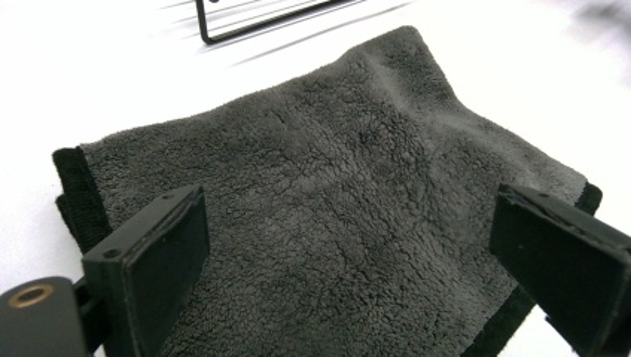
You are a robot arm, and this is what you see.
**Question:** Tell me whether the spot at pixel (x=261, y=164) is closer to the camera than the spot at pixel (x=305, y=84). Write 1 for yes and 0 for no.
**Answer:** 1

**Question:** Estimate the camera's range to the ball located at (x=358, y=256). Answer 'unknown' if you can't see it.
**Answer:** unknown

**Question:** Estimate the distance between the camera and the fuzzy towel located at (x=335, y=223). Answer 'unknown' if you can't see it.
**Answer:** The distance between the lens and the fuzzy towel located at (x=335, y=223) is 129 millimetres.

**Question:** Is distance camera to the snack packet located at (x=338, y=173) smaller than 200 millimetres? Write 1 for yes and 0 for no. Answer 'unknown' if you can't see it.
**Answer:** unknown

